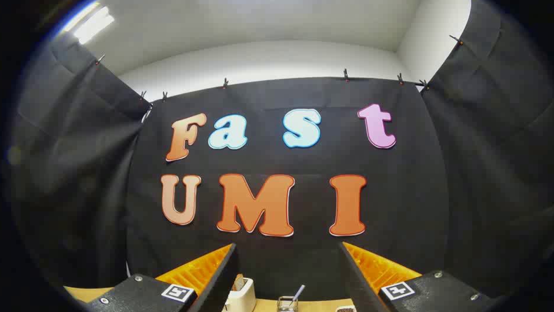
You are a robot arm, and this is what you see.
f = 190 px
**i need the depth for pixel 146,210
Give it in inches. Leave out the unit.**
35.5

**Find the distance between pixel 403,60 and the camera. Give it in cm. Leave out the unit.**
169.8

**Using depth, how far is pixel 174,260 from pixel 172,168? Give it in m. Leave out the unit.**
0.584

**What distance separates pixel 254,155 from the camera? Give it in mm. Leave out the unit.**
901

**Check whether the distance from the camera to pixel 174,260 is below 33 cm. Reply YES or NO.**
NO

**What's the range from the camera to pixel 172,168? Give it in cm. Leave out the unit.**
98.4

